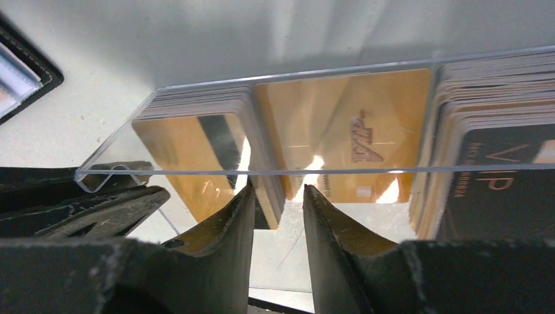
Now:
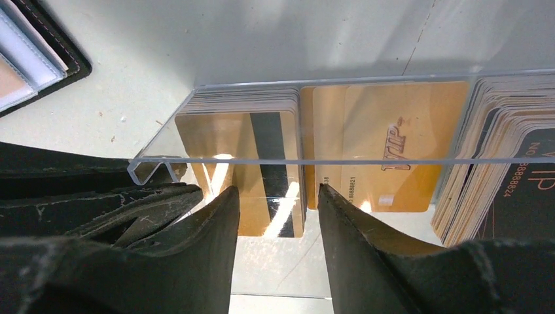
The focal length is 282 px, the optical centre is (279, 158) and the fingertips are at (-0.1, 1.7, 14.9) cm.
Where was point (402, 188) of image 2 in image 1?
[378, 179]
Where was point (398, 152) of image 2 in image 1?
[366, 143]
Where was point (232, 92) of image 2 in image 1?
[187, 93]
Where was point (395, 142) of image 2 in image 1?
[362, 135]
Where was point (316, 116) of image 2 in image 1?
[275, 113]
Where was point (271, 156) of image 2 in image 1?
[228, 158]
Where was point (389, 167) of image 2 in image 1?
[360, 160]
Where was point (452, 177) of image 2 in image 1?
[420, 171]
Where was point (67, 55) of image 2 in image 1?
[38, 67]
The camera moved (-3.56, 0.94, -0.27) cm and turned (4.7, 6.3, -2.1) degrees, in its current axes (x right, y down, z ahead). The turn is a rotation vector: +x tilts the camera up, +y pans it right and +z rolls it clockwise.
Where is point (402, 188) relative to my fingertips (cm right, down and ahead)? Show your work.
In image 1: (378, 179)
Lens distortion: small
Corrected for the turn = (378, 179) rotated by (-4.7, -6.3, 2.1) degrees = (344, 204)
Shift in x = 344 - 402 = -58 px
Pixels from centre = 344 - 279 = 65 px
Depth = (focal length * move right - pixels from centre * move ahead) / shift = (282 * (-3.56) - 65 * (-0.27)) / (-58) = (-1003.92 - (-17.55)) / (-58) = -986.37 / (-58) = 17.0 cm
Right of the camera = (x - centre x) * depth / focal length = (402 - 279) * 17.0 / 282 = 7.4 cm
Down from the camera = (y - centre y) * depth / focal length = (188 - 158) * 17.0 / 282 = 1.8 cm
Offset = (right, down, depth) - fingertips = (7.4, 1.8, 17.0) - (-0.1, 1.7, 14.9) = (7.5, 0.1, 2.1) cm
Between the fingers? no
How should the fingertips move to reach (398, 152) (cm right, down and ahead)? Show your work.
In image 1: (366, 143)
Lens distortion: small
Corrected for the turn = (366, 143) rotated by (-4.7, -6.3, 2.1) degrees = (333, 169)
Shift in x = 333 - 398 = -65 px
Pixels from centre = 333 - 279 = 54 px
Depth = (focal length * move right - pixels from centre * move ahead) / shift = (282 * (-3.56) - 54 * (-0.27)) / (-65) = (-1003.92 - (-14.58)) / (-65) = -989.34 / (-65) = 15.2 cm
Right of the camera = (x - centre x) * depth / focal length = (398 - 279) * 15.2 / 282 = 6.4 cm
Down from the camera = (y - centre y) * depth / focal length = (152 - 158) * 15.2 / 282 = -0.3 cm
Offset = (right, down, depth) - fingertips = (6.4, -0.3, 15.2) - (-0.1, 1.7, 14.9) = (6.5, -2.0, 0.3) cm
Between the fingers? no
